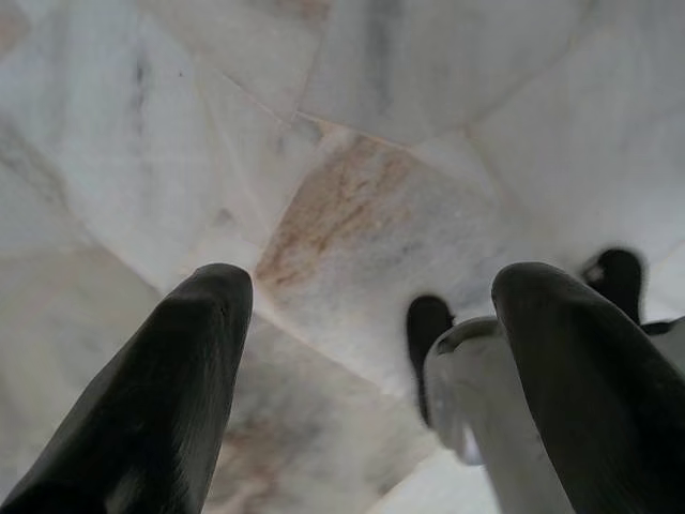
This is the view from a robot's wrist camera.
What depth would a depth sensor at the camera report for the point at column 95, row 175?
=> 651mm from the camera.
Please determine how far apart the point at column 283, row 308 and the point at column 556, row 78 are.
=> I'd say 495mm.
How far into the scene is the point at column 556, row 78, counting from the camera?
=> Around 584mm.
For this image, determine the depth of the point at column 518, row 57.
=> Around 587mm.
